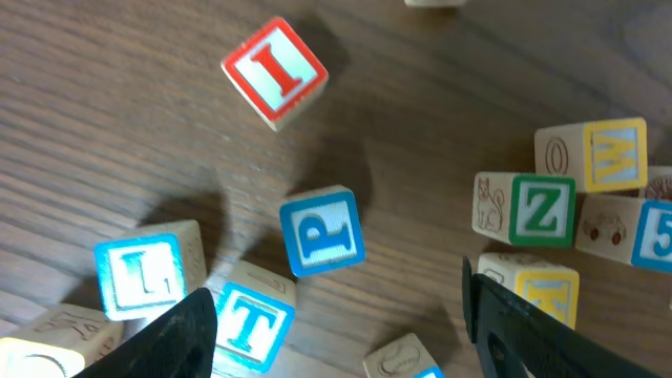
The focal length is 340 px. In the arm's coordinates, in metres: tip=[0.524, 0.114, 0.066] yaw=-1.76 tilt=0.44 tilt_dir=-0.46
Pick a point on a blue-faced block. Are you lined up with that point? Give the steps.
Blue-faced block: at (318, 214)
Going straight down, the gripper lands at: (320, 275)
Offset right in the picture: about -0.002 m
Offset up in the picture: about 0.024 m
Picture right, in the arm's axes = (cos(yaw), sin(yaw)) = (cos(-1.76), sin(-1.76)) = (-0.188, -0.982)
Picture up, in the arm's axes = (-sin(yaw), cos(yaw)) = (0.982, -0.188)
Move = offset right * picture right + offset up * picture up = -0.002 * (-0.188, -0.982) + 0.024 * (0.982, -0.188) = (0.024, -0.003) m
Goal = tip + move = (0.524, 0.114) + (0.024, -0.003) = (0.548, 0.111) m
Distance to move = sqrt(0.024^2 + (-0.003)^2) = 0.024 m
Lined up (within 0.02 m)? 0.024 >= 0.02, so no
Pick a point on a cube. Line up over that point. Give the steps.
Cube: at (523, 203)
Going straight down, the gripper lands at: (320, 275)
Offset right in the picture: about 0.084 m
Offset up in the picture: about 0.028 m
Picture right, in the arm's axes = (cos(yaw), sin(yaw)) = (cos(-1.76), sin(-1.76)) = (-0.188, -0.982)
Picture up, in the arm's axes = (-sin(yaw), cos(yaw)) = (0.982, -0.188)
Move = offset right * picture right + offset up * picture up = 0.084 * (-0.188, -0.982) + 0.028 * (0.982, -0.188) = (0.012, -0.088) m
Goal = tip + move = (0.524, 0.114) + (0.012, -0.088) = (0.536, 0.026) m
Distance to move = sqrt(0.012^2 + (-0.088)^2) = 0.089 m
Lined up already (within 0.02 m)? 0.089 >= 0.02, so no
